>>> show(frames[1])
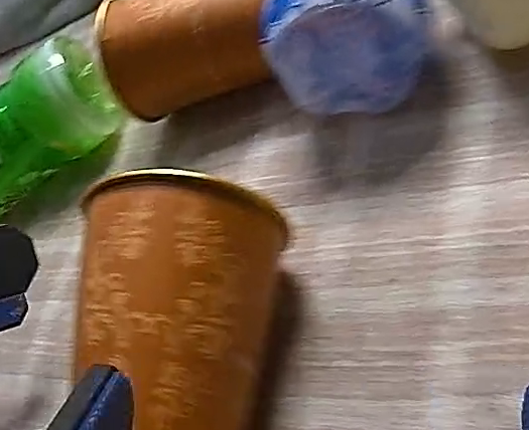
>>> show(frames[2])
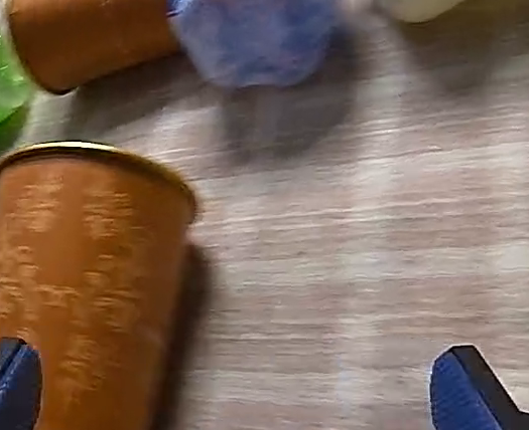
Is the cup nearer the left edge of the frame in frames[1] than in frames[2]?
no
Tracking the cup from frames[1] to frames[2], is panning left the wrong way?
no
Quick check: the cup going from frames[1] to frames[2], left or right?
left
